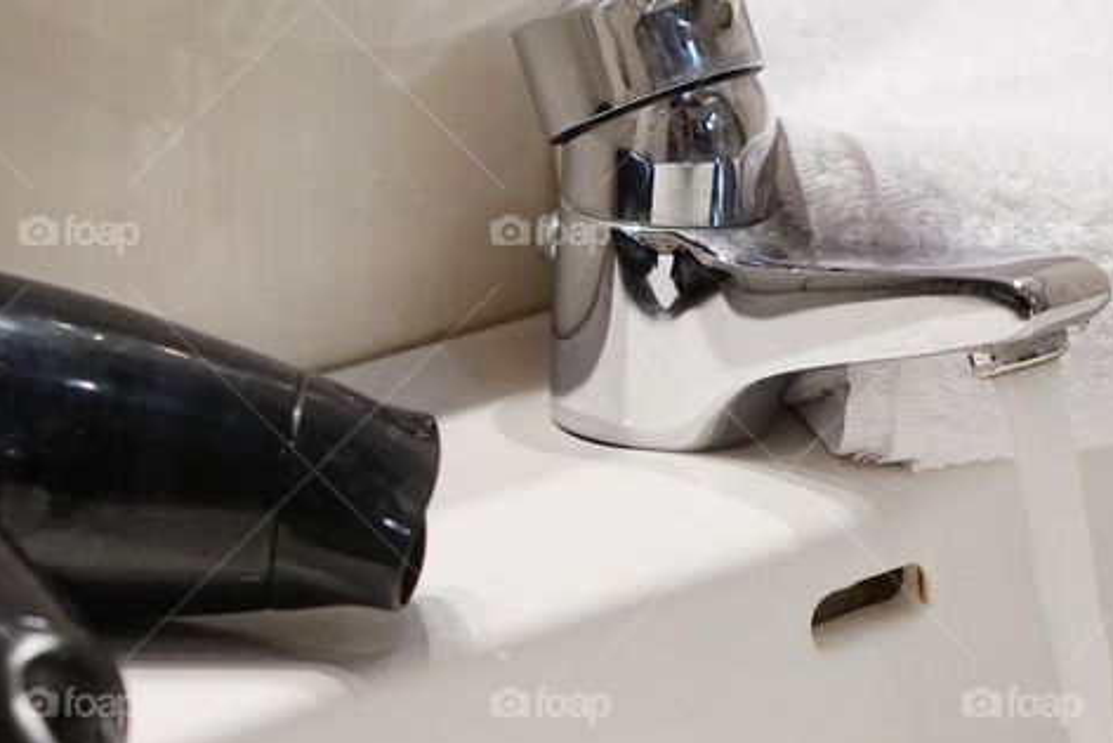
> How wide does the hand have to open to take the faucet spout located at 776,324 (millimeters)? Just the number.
46
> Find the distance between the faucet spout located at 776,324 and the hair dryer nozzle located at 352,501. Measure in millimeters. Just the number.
154
